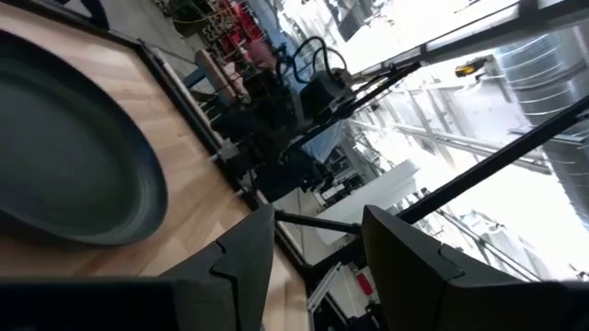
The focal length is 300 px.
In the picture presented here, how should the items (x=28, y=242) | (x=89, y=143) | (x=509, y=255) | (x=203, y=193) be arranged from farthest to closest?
(x=509, y=255), (x=203, y=193), (x=89, y=143), (x=28, y=242)

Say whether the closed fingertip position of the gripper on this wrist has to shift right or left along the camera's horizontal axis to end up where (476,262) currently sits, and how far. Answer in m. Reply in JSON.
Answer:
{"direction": "right", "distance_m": 0.029}

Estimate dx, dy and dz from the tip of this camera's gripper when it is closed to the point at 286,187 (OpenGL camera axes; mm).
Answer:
(-36, -31, -673)

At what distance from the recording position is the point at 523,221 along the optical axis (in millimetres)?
3450

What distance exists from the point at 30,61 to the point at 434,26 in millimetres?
3826

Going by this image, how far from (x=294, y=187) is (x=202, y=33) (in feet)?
14.439

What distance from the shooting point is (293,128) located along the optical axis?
0.572 meters

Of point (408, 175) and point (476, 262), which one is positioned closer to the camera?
point (476, 262)

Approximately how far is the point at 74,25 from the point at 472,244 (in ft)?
15.831

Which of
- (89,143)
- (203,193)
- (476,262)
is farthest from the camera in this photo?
(203,193)

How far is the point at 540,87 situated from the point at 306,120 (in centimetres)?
234.8

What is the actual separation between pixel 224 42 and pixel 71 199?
4648 mm

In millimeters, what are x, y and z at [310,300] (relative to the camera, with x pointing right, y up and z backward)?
(35, -329, -739)

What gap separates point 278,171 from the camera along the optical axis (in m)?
0.782

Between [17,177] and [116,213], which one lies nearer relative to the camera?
[17,177]

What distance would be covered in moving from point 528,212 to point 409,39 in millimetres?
2521

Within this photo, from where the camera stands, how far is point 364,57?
14.998ft

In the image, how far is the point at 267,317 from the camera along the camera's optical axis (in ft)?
1.655

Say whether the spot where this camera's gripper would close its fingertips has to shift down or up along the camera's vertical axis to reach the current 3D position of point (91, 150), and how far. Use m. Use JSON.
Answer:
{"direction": "up", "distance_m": 0.040}

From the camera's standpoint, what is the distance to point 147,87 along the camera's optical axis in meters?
0.628

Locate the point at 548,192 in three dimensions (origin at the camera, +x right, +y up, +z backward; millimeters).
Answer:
(2538, -247, -2975)

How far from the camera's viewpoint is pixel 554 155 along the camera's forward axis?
237.5 cm

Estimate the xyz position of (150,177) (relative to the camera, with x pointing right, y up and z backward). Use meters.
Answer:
(-0.189, -0.013, -0.385)

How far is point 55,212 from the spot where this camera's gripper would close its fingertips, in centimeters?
26.7

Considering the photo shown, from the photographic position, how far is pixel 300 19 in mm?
4595

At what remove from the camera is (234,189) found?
743 millimetres

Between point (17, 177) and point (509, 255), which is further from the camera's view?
point (509, 255)
